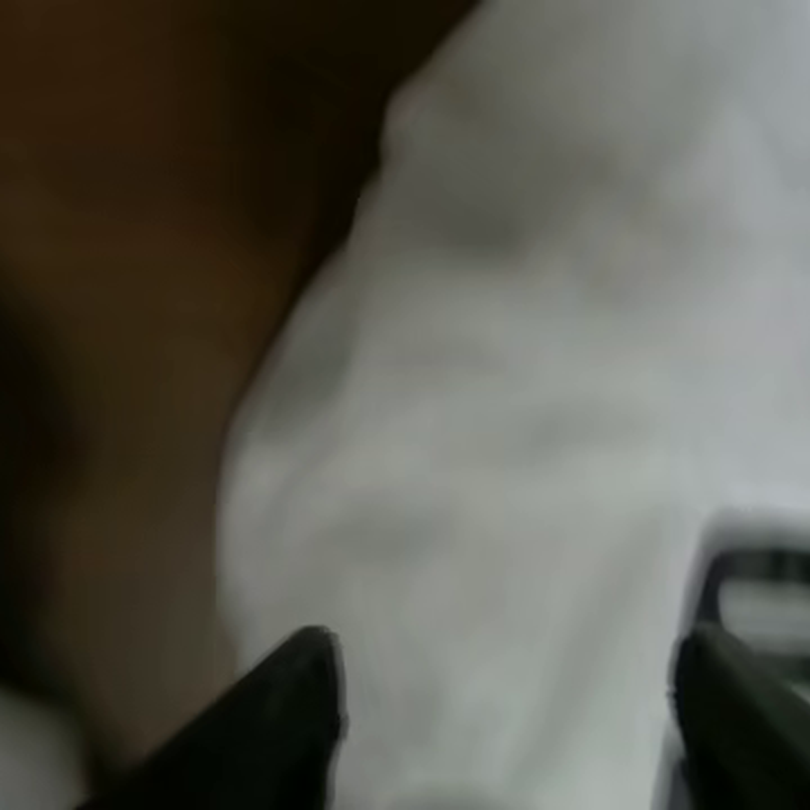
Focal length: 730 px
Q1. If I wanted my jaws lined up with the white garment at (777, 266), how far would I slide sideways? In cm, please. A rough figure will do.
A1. 6 cm to the right.

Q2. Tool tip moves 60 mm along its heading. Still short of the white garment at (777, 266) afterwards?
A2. Yes.

